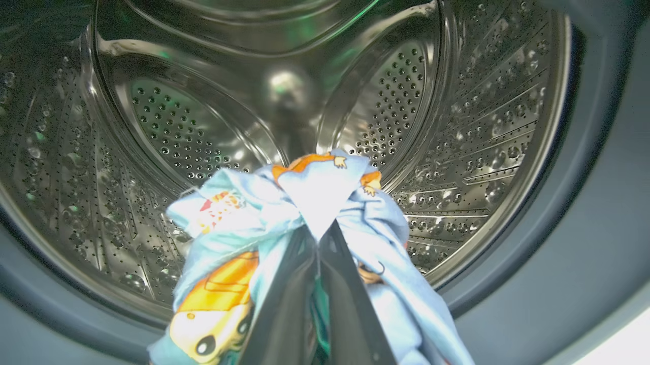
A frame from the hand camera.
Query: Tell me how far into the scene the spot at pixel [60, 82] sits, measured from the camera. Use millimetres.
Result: about 235 millimetres
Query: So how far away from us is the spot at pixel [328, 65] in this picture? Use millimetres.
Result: about 341 millimetres
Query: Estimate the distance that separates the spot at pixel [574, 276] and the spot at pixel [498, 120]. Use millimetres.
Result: about 227 millimetres
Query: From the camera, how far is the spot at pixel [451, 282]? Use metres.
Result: about 0.199 metres
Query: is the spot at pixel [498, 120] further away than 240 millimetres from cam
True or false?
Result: true
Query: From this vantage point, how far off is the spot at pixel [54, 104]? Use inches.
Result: about 9.1 inches
